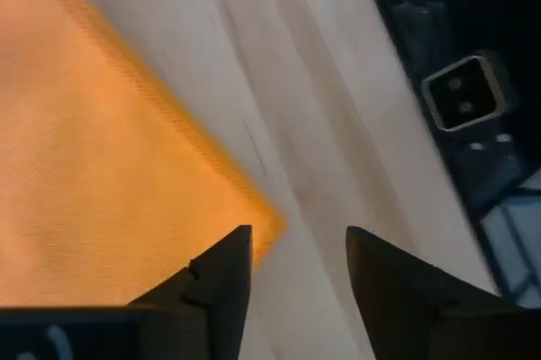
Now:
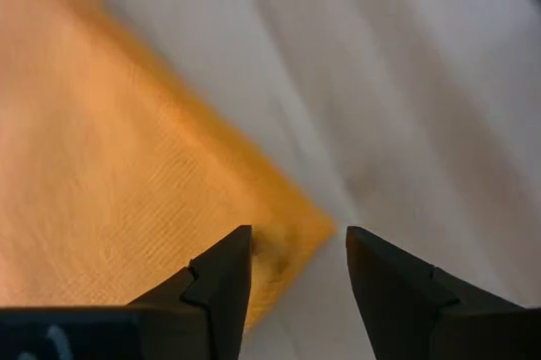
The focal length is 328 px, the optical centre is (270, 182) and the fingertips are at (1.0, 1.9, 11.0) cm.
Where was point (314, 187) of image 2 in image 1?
[274, 195]
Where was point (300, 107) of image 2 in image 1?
[264, 131]
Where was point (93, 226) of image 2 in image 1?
[103, 221]
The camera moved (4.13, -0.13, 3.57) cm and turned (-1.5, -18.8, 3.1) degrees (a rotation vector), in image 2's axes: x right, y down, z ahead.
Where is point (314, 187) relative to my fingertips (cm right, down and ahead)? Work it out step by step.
In image 1: (274, 195)
Lens distortion: small
Without the rotation = (274, 195) rotated by (1.5, 18.8, -3.1) degrees = (387, 184)
Parallax in x = 387 − 314 = 73 px
Pixels from centre = 387 − 270 = 117 px
Depth = (focal length × move right − pixels from centre × move ahead) / parallax = (328 × 4.13 − 117 × 3.57) / 73 = (1354.64 − 417.69) / 73 = 936.95 / 73 = 12.8 cm
Right of the camera = (x − centre x) × depth / focal length = (314 − 270) × 12.8 / 328 = 1.7 cm
Down from the camera = (y − centre y) × depth / focal length = (187 − 182) × 12.8 / 328 = 0.2 cm
From the fingertips = (right, down, depth) − fingertips = (1.7, 0.2, 12.8) − (1.0, 1.9, 11.0) = (0.7, -1.7, 1.8) cm
Between the fingers? no
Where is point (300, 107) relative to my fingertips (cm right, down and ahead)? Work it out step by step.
In image 1: (264, 131)
Lens distortion: small
Without the rotation = (264, 131) rotated by (1.5, 18.8, -3.1) degrees = (372, 117)
Parallax in x = 372 − 300 = 72 px
Pixels from centre = 372 − 270 = 102 px
Depth = (focal length × move right − pixels from centre × move ahead) / parallax = (328 × 4.13 − 102 × 3.57) / 72 = (1354.64 − 364.14) / 72 = 990.5 / 72 = 13.8 cm
Right of the camera = (x − centre x) × depth / focal length = (300 − 270) × 13.8 / 328 = 1.3 cm
Down from the camera = (y − centre y) × depth / focal length = (107 − 182) × 13.8 / 328 = -3.2 cm
From the fingertips = (right, down, depth) − fingertips = (1.3, -3.2, 13.8) − (1.0, 1.9, 11.0) = (0.3, -5.1, 2.8) cm
Between the fingers? no
